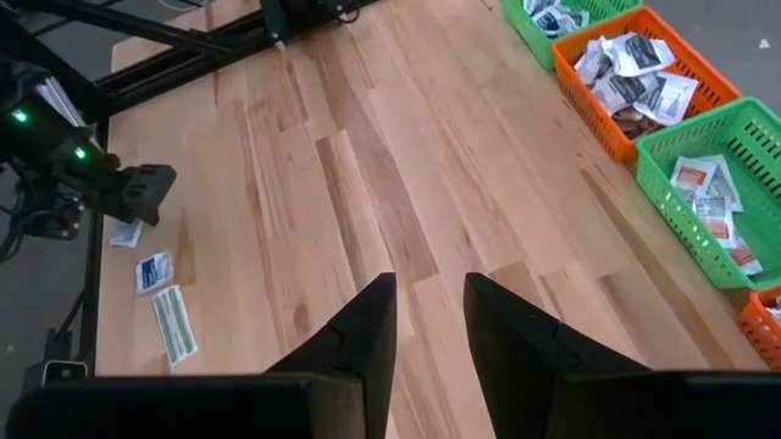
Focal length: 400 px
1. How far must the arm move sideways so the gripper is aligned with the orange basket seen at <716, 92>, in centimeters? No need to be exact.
Centering the tool tip on the orange basket seen at <716, 92> calls for a sideways translation of 29 centimeters right.
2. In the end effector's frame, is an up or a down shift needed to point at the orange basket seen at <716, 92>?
In gripper coordinates, pointing straight at the orange basket seen at <716, 92> requires the gripper to move up.
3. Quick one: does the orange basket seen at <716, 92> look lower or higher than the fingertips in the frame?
The orange basket seen at <716, 92> is higher in the frame.
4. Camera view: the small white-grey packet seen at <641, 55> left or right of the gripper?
Relative to my fingers, the small white-grey packet seen at <641, 55> is on my right.
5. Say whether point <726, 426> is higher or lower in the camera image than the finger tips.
Point <726, 426> is lower in the camera image.
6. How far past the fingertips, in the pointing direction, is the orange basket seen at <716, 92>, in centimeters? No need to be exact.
Depth-wise, along the approach, the orange basket seen at <716, 92> lies in front of the fingers by 30 centimeters.
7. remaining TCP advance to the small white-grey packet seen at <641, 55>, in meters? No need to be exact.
The approach-axis offset between the TCP and the small white-grey packet seen at <641, 55> is 0.32 meters.
